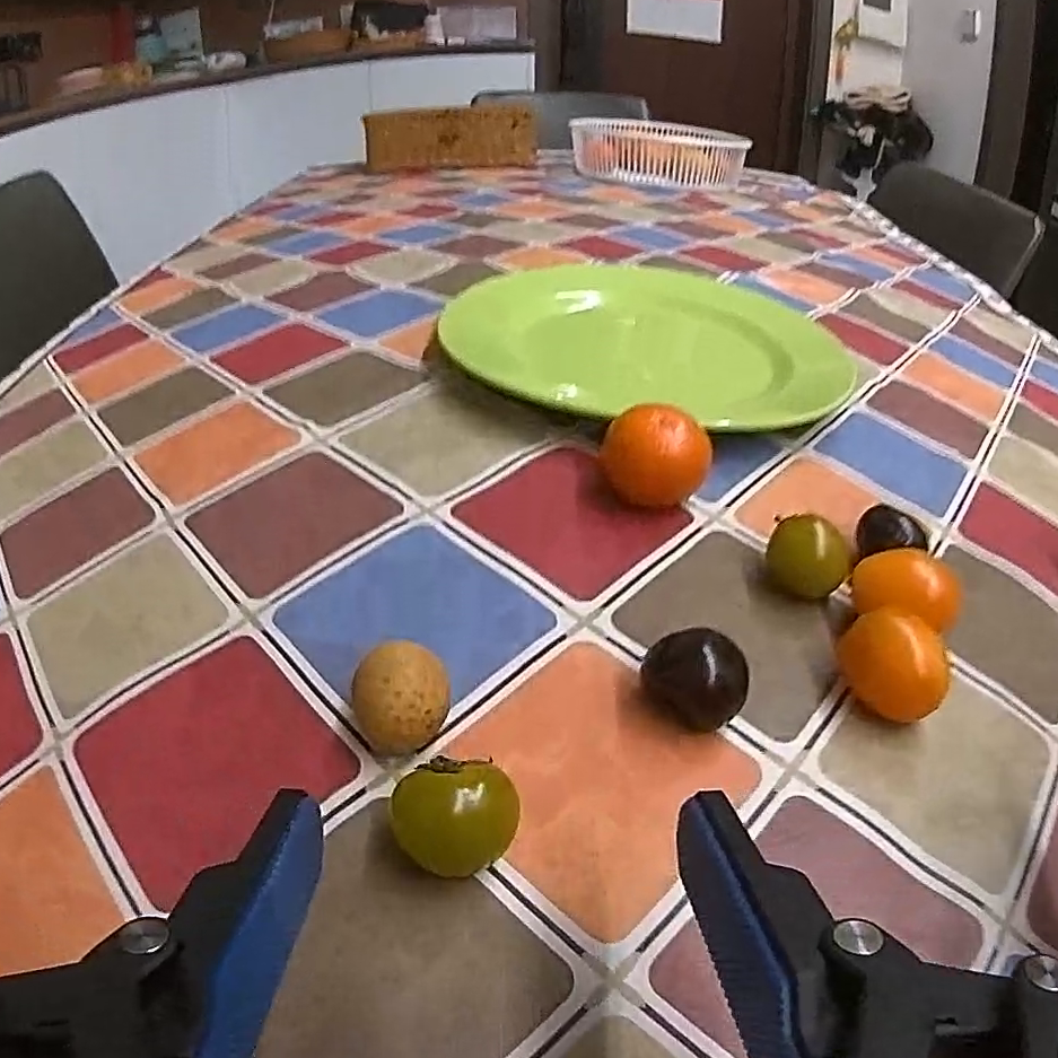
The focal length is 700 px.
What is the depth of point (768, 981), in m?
0.07
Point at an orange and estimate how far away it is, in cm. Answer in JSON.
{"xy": [654, 449], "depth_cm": 23.4}
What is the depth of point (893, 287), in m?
0.52
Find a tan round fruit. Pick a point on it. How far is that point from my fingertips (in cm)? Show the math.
Where the fingertips would meet: at (499, 805), depth ≈ 13.1 cm
Tan round fruit: at (396, 690), depth ≈ 17.0 cm
Forward = object depth − fingertip depth = 17.0 − 13.1 = 3.9 cm
Right of the fingertips ≈ -2.5 cm
Down from the fingertips ≈ -1.8 cm
Distance = √(forward² + right² + down²) = √(3.9² + (-2.5)² + (-1.8)²) = 5.0 cm
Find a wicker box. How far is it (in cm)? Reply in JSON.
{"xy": [435, 134], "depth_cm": 83.1}
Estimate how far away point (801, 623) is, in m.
0.21
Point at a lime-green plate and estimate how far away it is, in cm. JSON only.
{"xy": [573, 338], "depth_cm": 36.2}
